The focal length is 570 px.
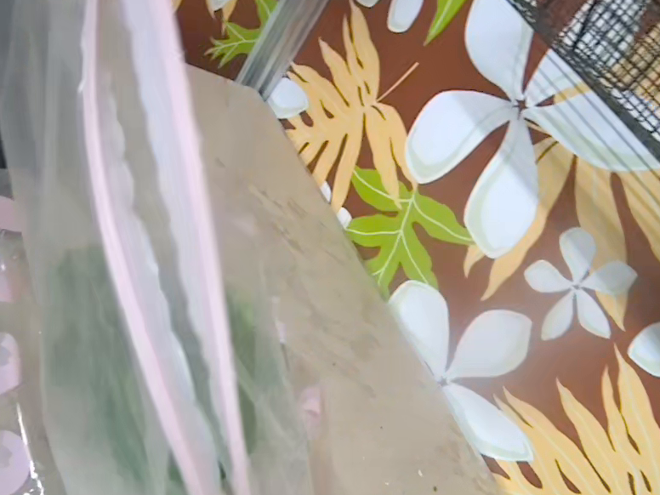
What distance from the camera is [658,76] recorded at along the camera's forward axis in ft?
1.700

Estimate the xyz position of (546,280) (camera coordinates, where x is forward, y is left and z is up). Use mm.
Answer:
(570, -209, -34)

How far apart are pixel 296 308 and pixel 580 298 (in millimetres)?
266

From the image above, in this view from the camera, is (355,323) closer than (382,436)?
No

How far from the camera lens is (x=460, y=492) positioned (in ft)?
1.615

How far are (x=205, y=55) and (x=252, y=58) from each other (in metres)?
0.066

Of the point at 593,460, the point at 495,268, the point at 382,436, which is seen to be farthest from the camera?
the point at 495,268

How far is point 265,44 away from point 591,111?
0.439 meters

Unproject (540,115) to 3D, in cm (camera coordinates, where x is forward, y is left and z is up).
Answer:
(59.2, -20.1, 11.3)

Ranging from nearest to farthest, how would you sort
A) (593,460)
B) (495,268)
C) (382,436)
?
(382,436) → (593,460) → (495,268)

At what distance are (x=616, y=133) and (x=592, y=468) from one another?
11.13 inches

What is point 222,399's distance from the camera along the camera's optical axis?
71 millimetres

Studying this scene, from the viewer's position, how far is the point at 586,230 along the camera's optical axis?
55.0 centimetres

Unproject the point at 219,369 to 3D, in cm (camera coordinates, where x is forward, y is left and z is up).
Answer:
(7.2, 1.4, -1.5)

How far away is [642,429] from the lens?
0.497 metres

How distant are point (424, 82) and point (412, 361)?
0.296 m

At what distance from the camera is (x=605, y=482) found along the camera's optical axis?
51.1 cm

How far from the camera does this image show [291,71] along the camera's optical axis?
836 millimetres

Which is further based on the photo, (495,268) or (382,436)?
(495,268)

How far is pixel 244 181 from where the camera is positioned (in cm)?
62.4

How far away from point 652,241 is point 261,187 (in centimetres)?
37.9

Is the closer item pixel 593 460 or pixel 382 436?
pixel 382 436

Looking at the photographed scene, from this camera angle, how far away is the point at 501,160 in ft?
2.014
